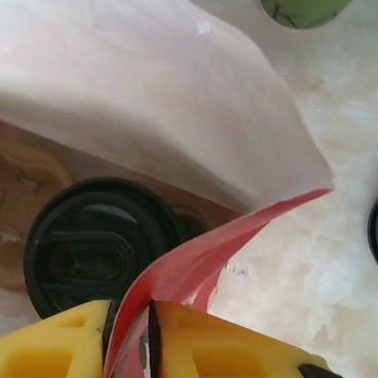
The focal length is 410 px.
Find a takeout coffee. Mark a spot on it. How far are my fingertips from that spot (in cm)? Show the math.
Where the fingertips would meet: at (132, 320), depth ~ 9.3 cm
Takeout coffee: at (100, 257), depth ~ 18.9 cm
Forward = object depth - fingertip depth = 18.9 - 9.3 = 9.6 cm
Right of the fingertips ~ -1.4 cm
Down from the fingertips ~ 0.7 cm
Straight-line distance = sqrt(forward**2 + right**2 + down**2) = sqrt(9.6**2 + (-1.4)**2 + 0.7**2) = 9.7 cm
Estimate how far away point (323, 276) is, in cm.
29.8
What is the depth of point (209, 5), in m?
0.329
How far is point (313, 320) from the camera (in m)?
0.297
